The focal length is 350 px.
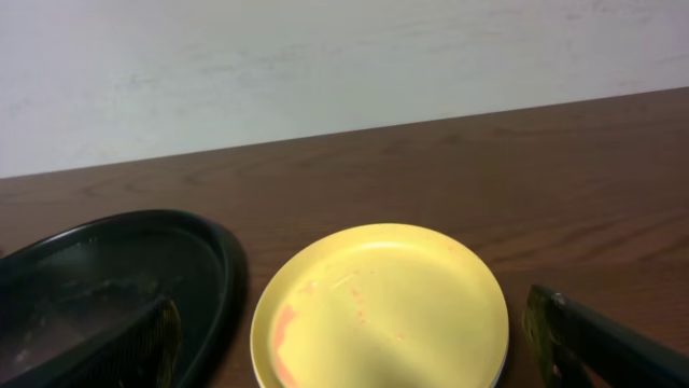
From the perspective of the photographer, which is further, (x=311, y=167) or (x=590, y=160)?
(x=311, y=167)

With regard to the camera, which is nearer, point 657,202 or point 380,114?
point 657,202

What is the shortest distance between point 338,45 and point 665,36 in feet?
1.564

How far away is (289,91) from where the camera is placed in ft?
1.923

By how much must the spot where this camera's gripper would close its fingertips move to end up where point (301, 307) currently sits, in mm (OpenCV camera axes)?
(-33, 62, 199)

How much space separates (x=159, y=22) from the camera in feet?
1.783

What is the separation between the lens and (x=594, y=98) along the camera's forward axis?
1.825ft

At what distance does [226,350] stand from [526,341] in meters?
0.229

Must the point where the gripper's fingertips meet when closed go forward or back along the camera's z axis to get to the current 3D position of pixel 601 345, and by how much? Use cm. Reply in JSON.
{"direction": "back", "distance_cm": 2.8}

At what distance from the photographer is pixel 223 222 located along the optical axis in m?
0.444

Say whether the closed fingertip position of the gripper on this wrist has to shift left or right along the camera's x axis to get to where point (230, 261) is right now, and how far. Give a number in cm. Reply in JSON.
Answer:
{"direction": "left", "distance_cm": 11.1}

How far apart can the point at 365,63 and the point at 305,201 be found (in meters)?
0.255

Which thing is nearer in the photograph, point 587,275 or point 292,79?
point 587,275

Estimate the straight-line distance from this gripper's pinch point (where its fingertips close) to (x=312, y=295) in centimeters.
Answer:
21.7

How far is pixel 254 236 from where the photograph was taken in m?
0.406

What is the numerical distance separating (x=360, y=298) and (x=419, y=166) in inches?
9.31

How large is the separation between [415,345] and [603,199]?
0.260 meters

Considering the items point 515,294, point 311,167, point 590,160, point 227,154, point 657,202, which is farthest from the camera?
point 227,154

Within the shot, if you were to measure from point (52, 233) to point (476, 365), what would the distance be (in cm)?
57.5

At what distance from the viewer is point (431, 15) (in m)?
0.514

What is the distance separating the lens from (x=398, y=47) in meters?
0.541

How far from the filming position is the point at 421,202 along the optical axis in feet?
1.333

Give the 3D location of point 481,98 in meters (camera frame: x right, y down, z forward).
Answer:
(0.230, -0.154, 0.571)

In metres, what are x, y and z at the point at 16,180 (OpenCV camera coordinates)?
(-0.661, -0.025, 0.704)

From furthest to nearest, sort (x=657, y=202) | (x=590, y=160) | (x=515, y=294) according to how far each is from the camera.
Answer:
(x=590, y=160) > (x=657, y=202) > (x=515, y=294)

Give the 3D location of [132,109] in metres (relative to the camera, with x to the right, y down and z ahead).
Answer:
(-0.375, -0.150, 0.624)

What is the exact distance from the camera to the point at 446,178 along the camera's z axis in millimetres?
440
